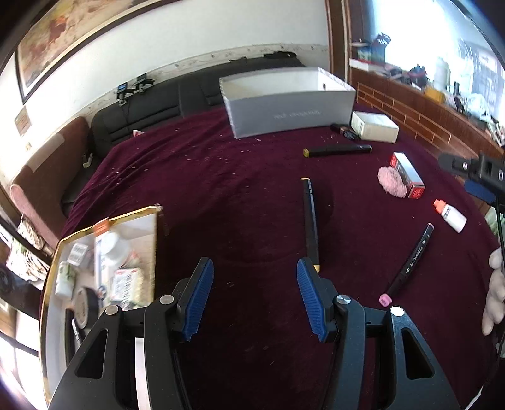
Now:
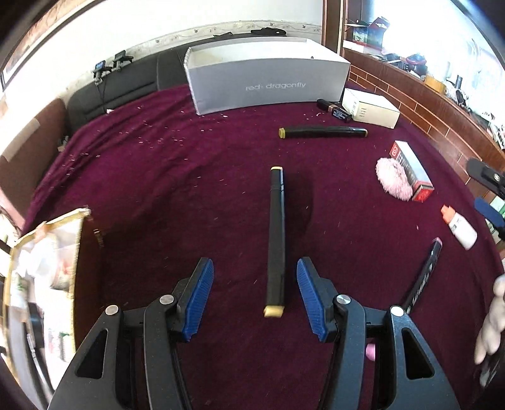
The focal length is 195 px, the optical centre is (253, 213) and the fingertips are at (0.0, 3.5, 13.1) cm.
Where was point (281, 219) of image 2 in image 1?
[312, 213]
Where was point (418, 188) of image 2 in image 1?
[412, 187]
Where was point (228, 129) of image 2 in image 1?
[263, 150]
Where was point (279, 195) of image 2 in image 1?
[309, 197]
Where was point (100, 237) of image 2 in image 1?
[167, 230]
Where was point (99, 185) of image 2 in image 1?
[153, 193]
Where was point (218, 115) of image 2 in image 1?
[253, 139]
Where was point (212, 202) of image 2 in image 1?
[260, 203]
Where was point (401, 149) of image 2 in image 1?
[398, 158]
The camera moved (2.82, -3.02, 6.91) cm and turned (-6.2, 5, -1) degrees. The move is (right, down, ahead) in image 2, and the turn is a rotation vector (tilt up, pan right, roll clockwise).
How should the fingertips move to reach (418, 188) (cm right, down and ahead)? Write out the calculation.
In image 1: (412, 187)
Lens distortion: too large to triangulate
Depth by eye ≈ 16.7 cm
Right of the camera ≈ 19.7 cm
Down from the camera ≈ -3.0 cm
From the fingertips = (right, down, depth) - fingertips = (19.7, -3.0, 16.7) - (0.0, 3.5, 13.1) = (19.7, -6.5, 3.6) cm
Is that point where the fingertips would close? no
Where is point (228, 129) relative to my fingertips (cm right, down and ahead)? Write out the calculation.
In image 1: (263, 150)
Lens distortion: too large to triangulate
Depth by eye ≈ 26.6 cm
Right of the camera ≈ -3.8 cm
Down from the camera ≈ -12.5 cm
From the fingertips = (right, down, depth) - fingertips = (-3.8, -12.5, 26.6) - (0.0, 3.5, 13.1) = (-3.8, -16.0, 13.5) cm
Is that point where the fingertips would close? no
